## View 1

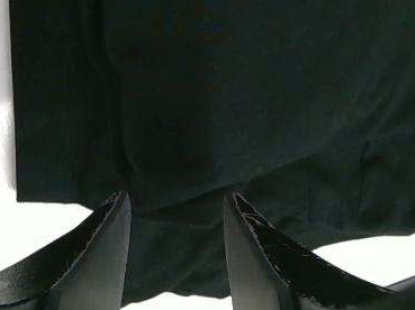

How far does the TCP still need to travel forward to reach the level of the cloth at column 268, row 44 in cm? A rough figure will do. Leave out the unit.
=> 4
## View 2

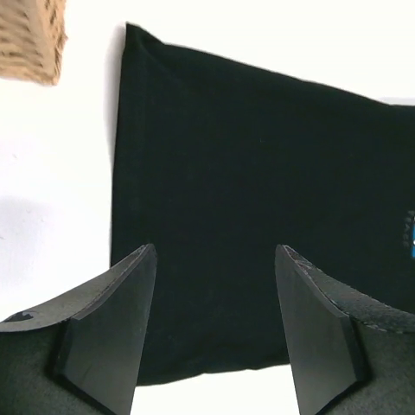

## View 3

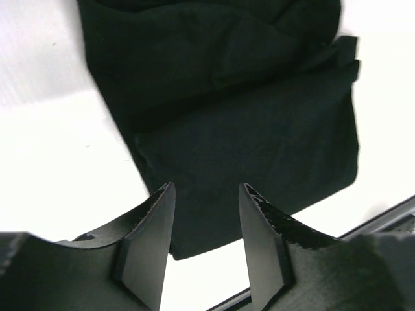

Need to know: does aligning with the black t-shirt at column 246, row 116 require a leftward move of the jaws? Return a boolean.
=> False
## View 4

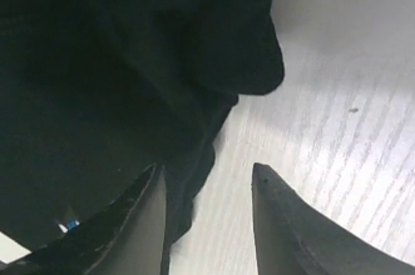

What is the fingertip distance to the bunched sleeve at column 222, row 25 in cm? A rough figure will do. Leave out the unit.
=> 4
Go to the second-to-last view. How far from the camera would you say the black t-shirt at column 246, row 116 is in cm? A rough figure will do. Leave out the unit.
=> 26
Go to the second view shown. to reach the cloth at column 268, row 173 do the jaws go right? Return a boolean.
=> True
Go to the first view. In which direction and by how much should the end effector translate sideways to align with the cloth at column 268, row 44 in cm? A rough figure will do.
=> right 3
